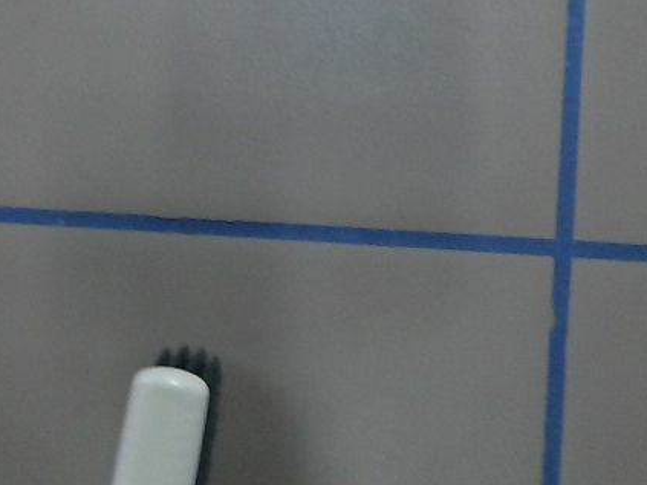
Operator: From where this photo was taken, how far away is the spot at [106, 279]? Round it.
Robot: The camera sees the spot at [106, 279] at a depth of 41 centimeters.
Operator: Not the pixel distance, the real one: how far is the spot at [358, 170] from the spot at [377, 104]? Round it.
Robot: Between the spot at [358, 170] and the spot at [377, 104], the distance is 4 centimeters.
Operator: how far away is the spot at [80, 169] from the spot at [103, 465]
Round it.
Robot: distance from the spot at [103, 465] to the spot at [80, 169] is roughly 17 centimeters
